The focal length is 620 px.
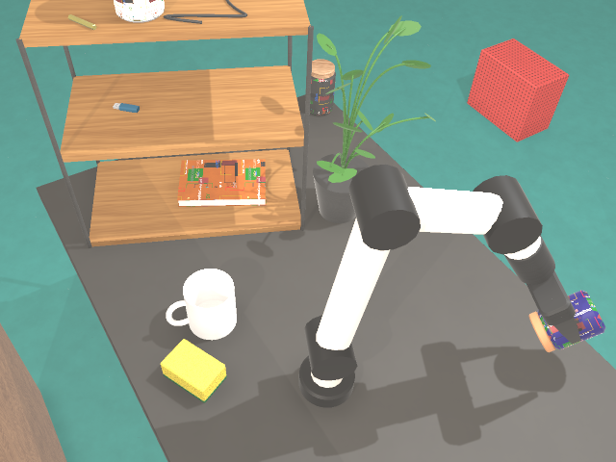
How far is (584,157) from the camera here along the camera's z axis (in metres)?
2.641

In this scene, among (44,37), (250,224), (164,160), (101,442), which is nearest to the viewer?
(44,37)

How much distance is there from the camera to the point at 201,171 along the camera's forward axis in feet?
4.443

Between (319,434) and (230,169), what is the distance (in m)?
0.614

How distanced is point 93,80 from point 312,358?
2.306ft

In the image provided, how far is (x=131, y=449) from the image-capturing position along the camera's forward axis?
1.731 meters

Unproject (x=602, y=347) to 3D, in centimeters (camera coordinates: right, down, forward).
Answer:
(94.5, 37.6, 200.8)

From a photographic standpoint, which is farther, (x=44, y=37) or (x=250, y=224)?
(x=250, y=224)

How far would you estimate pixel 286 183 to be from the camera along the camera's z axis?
53.86 inches

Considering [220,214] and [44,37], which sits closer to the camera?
[44,37]

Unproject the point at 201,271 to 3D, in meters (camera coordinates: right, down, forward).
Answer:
(-0.186, 0.072, 1.095)

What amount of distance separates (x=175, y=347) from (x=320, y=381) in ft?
0.825

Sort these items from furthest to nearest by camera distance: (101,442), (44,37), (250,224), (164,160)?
(101,442), (164,160), (250,224), (44,37)

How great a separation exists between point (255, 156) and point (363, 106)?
1503 mm

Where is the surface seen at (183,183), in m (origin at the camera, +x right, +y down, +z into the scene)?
(-0.265, -0.101, 1.328)

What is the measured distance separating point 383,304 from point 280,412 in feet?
0.947

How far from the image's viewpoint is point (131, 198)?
1.320 metres

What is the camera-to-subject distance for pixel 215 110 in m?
1.171

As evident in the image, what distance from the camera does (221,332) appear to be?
3.615 ft

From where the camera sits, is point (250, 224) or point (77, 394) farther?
point (77, 394)

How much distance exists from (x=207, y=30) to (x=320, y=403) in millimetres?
613

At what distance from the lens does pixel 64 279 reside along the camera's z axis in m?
2.116

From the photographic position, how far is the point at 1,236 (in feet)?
7.333
